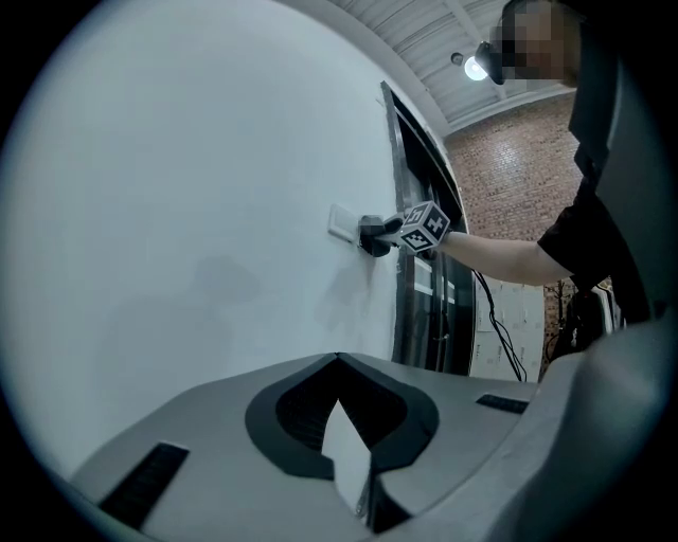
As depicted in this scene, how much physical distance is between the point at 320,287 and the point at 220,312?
0.624 feet

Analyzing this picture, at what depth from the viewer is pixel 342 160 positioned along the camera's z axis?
43.1 cm

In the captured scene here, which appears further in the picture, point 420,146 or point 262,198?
point 420,146

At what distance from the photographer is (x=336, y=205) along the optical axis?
1.285 feet

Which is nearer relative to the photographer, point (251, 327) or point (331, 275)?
point (251, 327)

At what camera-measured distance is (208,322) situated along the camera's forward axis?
0.634ft

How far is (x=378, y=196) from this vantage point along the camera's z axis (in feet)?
1.68

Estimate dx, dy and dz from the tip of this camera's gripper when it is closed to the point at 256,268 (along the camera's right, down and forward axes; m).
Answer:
(-0.146, -0.049, 0.145)

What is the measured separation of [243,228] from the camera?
247 millimetres

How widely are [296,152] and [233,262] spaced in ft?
0.95

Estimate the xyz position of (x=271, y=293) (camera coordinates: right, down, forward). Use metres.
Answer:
(-0.115, 0.049, 0.265)

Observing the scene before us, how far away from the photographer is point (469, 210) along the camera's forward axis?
155.6cm

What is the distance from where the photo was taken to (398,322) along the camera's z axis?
0.45 meters

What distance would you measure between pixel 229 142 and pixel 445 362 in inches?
76.15

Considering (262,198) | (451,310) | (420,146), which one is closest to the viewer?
(262,198)

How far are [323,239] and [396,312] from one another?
31.7cm

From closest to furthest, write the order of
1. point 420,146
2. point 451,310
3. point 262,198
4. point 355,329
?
point 262,198 → point 355,329 → point 420,146 → point 451,310

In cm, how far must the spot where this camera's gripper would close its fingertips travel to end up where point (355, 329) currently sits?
28.2

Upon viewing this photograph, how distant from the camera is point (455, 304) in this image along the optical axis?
157.4cm

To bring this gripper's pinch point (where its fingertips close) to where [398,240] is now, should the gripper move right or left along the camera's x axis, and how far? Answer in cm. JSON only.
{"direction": "right", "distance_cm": 13.7}

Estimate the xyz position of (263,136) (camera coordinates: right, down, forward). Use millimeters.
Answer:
(-163, -285, 274)

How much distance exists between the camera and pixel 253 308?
24.2 cm

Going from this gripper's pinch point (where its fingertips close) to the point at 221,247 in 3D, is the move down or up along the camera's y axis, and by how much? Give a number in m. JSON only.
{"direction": "up", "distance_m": 0.083}

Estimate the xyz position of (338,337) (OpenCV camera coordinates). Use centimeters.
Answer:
(0.2, 15.9, 33.8)

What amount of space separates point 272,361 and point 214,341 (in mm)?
103

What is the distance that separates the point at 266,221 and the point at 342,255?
0.19 m
